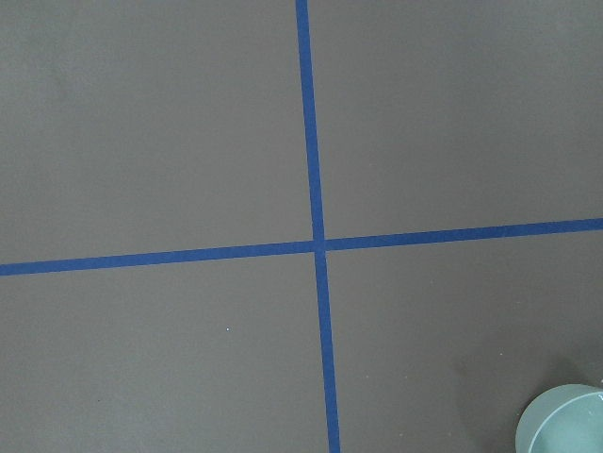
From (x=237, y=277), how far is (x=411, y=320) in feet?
0.518

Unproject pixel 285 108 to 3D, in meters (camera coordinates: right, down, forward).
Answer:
(-0.014, -0.105, 0.381)

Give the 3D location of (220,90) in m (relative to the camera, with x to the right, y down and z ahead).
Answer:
(-0.071, -0.121, 0.382)

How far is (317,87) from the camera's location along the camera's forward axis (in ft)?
1.246

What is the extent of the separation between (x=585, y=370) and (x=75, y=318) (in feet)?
1.499

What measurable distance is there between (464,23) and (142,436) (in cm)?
46.3

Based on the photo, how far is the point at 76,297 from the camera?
39.3 centimetres

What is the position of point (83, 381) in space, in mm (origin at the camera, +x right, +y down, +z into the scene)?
(-198, 139, 396)

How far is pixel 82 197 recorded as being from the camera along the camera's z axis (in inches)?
15.32

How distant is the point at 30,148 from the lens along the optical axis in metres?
0.388

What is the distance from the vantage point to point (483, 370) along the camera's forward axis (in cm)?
38.7

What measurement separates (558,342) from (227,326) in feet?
0.960

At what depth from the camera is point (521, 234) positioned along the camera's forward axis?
1.250ft

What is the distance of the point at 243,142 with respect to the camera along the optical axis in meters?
0.384

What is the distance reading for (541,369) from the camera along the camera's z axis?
1.265 feet

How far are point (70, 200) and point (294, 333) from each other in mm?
232

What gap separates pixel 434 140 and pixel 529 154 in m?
0.083

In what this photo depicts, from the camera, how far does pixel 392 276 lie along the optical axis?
15.17 inches
